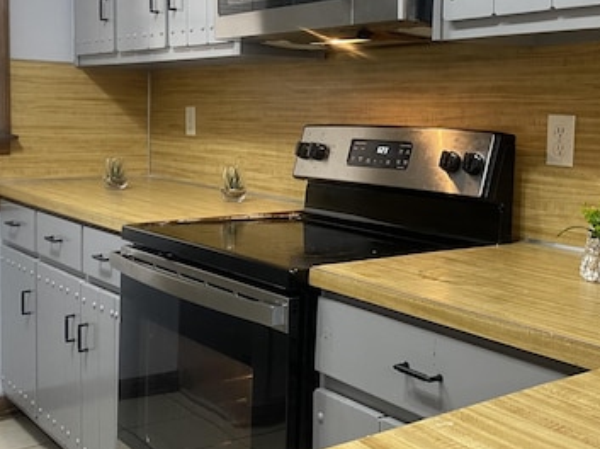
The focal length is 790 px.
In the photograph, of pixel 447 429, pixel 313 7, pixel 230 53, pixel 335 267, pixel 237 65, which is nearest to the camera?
pixel 447 429

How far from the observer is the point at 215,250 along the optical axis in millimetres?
1772

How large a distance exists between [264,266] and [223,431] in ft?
1.36

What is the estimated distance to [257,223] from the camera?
2192mm

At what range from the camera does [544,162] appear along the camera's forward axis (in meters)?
1.87

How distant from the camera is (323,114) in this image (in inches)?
99.1

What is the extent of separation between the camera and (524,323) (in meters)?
1.18

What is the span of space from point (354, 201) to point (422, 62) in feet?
1.41

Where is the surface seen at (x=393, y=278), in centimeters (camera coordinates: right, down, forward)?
(17, 10, 146)

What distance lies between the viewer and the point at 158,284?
192 cm

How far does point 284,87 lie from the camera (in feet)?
8.80

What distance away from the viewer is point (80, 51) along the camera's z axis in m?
3.21

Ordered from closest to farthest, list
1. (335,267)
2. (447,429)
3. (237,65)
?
(447,429) < (335,267) < (237,65)

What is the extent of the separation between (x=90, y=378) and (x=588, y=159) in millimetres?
1565

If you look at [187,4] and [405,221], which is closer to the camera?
[405,221]

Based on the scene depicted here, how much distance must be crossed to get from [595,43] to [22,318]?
2188 millimetres

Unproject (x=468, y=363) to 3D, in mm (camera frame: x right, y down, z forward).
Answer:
(267, 218, 1269)

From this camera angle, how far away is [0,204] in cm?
311

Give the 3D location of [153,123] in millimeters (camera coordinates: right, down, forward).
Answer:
(-642, -446, 3467)

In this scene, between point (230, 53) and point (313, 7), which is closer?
point (313, 7)

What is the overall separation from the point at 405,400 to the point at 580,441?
1.94 ft

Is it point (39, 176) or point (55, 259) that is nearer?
point (55, 259)

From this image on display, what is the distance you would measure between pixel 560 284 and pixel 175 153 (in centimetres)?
216
